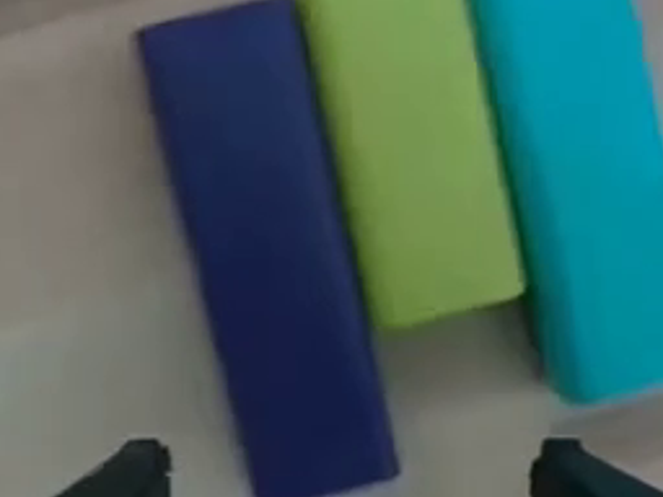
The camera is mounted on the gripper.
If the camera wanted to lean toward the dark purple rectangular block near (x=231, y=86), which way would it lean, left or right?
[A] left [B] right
A
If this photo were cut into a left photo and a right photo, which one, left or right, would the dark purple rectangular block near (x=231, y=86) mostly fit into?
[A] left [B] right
A
